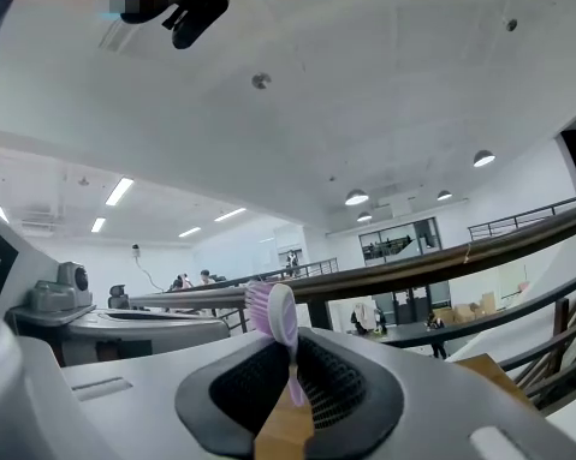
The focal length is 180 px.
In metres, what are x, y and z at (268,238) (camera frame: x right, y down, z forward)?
(-0.606, 0.265, 5.669)

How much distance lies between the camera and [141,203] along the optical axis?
4.15m

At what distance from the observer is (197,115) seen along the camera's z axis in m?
2.07

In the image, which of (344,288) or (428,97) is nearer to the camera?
(344,288)

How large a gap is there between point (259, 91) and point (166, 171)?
169.5 centimetres

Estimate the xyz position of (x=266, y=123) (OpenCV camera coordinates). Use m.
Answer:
(-0.380, -1.831, 2.854)

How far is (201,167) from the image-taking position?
2110 mm

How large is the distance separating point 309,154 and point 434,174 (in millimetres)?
4592

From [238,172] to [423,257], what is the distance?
277.5 centimetres

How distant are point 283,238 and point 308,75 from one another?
429.9cm

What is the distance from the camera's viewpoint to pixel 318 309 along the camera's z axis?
508mm

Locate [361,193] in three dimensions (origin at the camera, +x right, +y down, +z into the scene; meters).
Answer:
(1.468, -0.732, 3.450)

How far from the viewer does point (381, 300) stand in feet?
21.39

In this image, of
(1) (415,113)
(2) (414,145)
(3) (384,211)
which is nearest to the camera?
(1) (415,113)

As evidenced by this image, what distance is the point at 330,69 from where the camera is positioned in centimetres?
201.9

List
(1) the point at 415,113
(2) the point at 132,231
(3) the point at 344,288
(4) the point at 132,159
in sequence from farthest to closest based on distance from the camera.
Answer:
(2) the point at 132,231
(1) the point at 415,113
(4) the point at 132,159
(3) the point at 344,288

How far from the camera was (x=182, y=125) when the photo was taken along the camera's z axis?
1876 millimetres

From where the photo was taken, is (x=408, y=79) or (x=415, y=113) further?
(x=415, y=113)

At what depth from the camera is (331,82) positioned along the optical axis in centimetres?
222.8

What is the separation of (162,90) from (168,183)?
1169mm

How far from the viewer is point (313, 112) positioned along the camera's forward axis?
277.1 cm

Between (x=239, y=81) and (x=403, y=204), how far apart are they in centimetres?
564.5

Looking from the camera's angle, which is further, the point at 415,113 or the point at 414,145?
the point at 414,145
